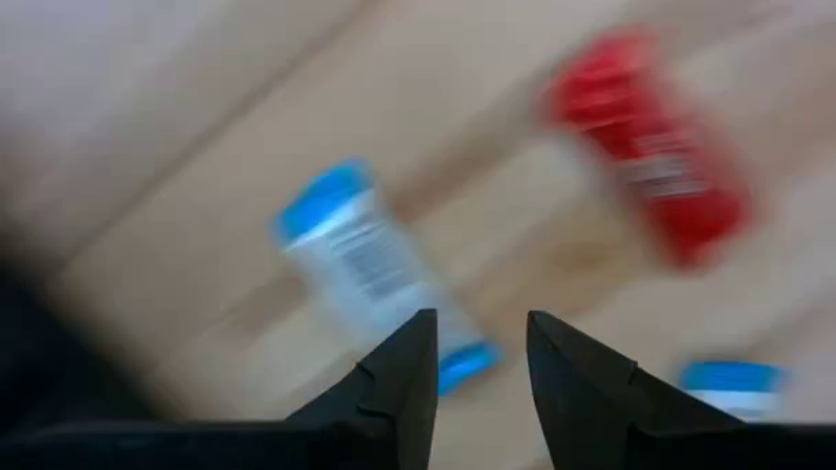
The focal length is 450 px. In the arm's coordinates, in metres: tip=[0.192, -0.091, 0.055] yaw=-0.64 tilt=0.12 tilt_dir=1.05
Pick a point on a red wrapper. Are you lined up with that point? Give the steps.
Red wrapper: at (612, 102)
Going straight down, the gripper lands at: (472, 260)
Offset right in the picture ≈ 0.050 m
Offset up in the picture ≈ 0.061 m
Picture right, in the arm's axes = (cos(yaw), sin(yaw)) = (cos(-0.64), sin(-0.64)) = (0.802, -0.597)
Picture up, in the arm's axes = (-sin(yaw), cos(yaw)) = (0.597, 0.802)
Move = offset right × picture right + offset up × picture up = 0.050 × (0.802, -0.597) + 0.061 × (0.597, 0.802) = (0.077, 0.019) m
Goal = tip + move = (0.192, -0.091) + (0.077, 0.019) = (0.269, -0.072) m
Distance to move = √(0.077² + 0.019²) = 0.079 m
Lined up (within 0.02 m)? 0.079 ≥ 0.02, so no
